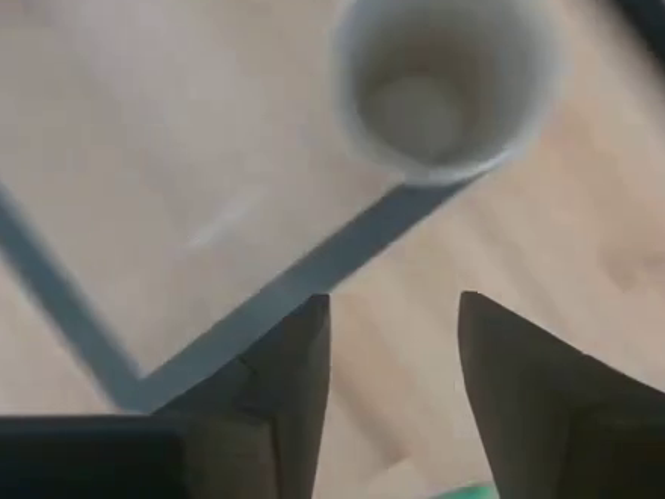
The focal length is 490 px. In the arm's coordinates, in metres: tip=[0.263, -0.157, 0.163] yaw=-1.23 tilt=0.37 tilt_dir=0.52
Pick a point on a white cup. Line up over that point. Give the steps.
White cup: at (445, 73)
Spot straight below the gripper: (392, 263)
Offset right in the image ≈ 0.028 m
Offset up in the image ≈ 0.106 m
Image right, in the arm's axes = (cos(yaw), sin(yaw)) = (cos(-1.23), sin(-1.23)) = (0.334, -0.942)
Image up, in the arm's axes = (-sin(yaw), cos(yaw)) = (0.942, 0.334)
Move = offset right · image right + offset up · image up = 0.028 · (0.334, -0.942) + 0.106 · (0.942, 0.334) = (0.109, 0.009) m
New position = tip + move = (0.263, -0.157) + (0.109, 0.009) = (0.372, -0.148) m
Length of the move = √(0.109² + 0.009²) = 0.109 m
Lined up already (within 0.02 m)? 0.109 ≥ 0.02, so no
